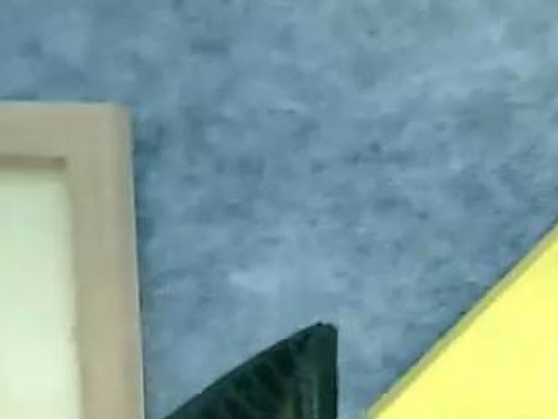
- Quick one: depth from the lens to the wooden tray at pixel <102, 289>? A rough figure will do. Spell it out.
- fifteen centimetres
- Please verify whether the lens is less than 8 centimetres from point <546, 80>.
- no
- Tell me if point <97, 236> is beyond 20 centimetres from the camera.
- no
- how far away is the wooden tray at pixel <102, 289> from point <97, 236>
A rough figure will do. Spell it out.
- one centimetre
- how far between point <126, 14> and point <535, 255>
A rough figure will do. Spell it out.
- nine centimetres
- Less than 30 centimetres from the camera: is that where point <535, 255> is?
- yes
